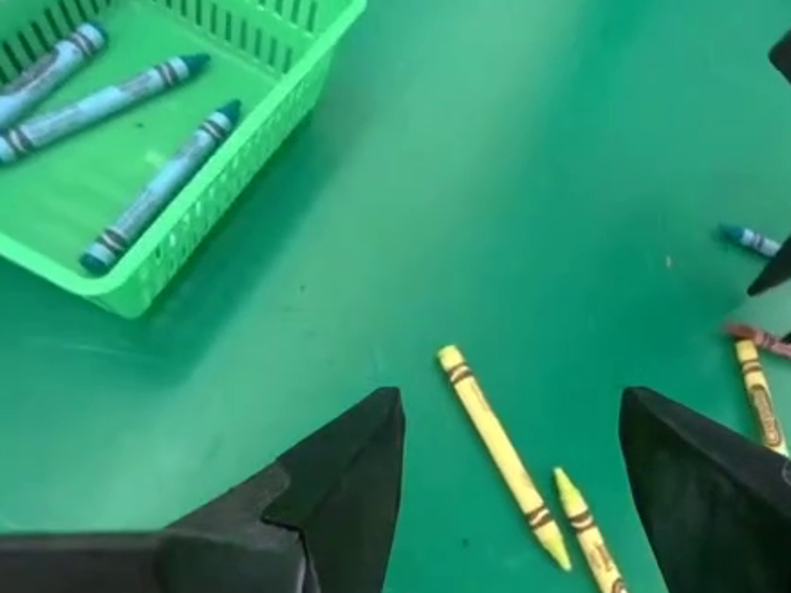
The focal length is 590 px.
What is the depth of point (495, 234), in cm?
27.2
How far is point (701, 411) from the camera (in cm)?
27.0
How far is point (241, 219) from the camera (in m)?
0.24
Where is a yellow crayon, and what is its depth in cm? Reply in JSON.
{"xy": [539, 519], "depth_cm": 22.2}
